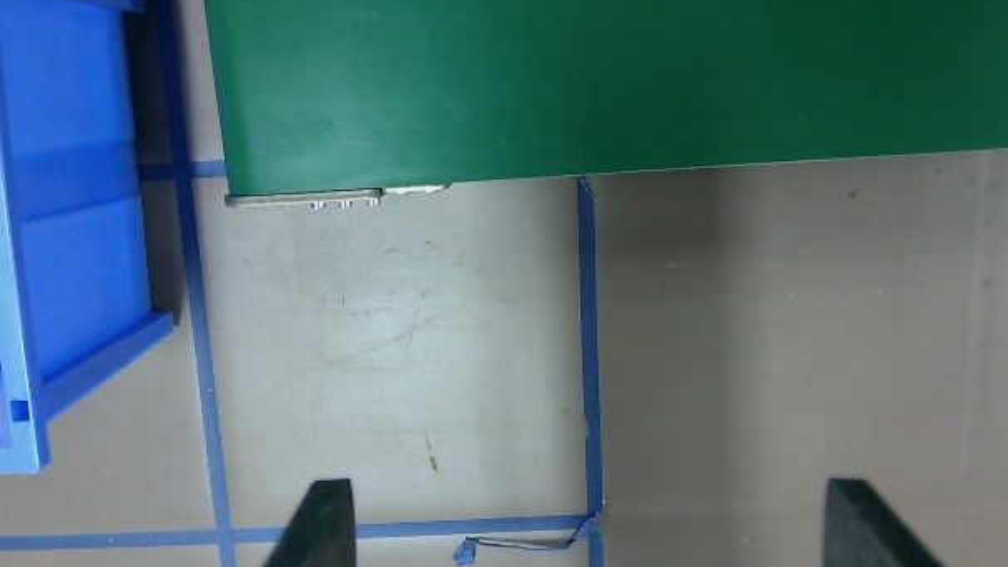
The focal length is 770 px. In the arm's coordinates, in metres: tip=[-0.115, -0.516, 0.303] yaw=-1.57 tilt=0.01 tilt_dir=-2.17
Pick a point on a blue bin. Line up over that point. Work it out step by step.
Blue bin: at (79, 318)
Where the gripper would land: (555, 250)
Error right in the picture ≈ -0.244 m
Error up in the picture ≈ -0.016 m
Picture right, in the arm's axes = (cos(yaw), sin(yaw)) = (cos(-1.57), sin(-1.57)) = (0.001, -1.000)
Picture up, in the arm's axes = (-sin(yaw), cos(yaw)) = (1.000, 0.001)
Move = error right × picture right + error up × picture up = -0.244 × (0.001, -1.000) + (-0.016) × (1.000, 0.001) = (-0.016, 0.244) m
New position = tip + move = (-0.115, -0.516) + (-0.016, 0.244) = (-0.131, -0.272) m
Distance to move = √((-0.016)² + 0.244²) = 0.245 m
Lined up before moving (within 0.02 m)? 0.245 ≥ 0.02, so no
